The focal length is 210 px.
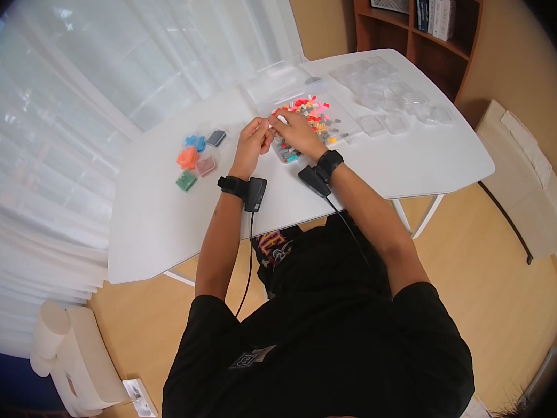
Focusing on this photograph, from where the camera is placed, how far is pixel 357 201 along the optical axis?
0.359m

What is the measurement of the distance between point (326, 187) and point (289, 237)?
245 millimetres

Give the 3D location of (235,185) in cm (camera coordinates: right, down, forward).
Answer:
(-8.5, -4.7, 41.8)

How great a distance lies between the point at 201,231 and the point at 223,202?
0.128 metres

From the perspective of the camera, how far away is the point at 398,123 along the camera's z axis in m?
0.442

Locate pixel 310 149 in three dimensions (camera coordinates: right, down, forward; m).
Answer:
(0.062, -0.114, 0.392)

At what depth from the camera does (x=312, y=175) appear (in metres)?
0.404

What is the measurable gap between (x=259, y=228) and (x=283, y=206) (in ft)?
0.222

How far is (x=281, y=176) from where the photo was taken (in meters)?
0.472

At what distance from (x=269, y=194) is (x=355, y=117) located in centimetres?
28.7

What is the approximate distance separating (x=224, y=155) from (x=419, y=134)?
0.510 meters

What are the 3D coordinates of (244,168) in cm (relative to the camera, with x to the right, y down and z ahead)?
(-6.9, -8.2, 42.3)

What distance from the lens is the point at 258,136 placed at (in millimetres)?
420

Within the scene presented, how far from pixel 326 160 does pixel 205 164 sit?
12.48 inches

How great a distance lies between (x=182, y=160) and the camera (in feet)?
1.722

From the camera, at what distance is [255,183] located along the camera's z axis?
418 mm

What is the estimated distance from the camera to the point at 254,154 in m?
0.424

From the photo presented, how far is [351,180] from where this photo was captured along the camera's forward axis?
365 millimetres
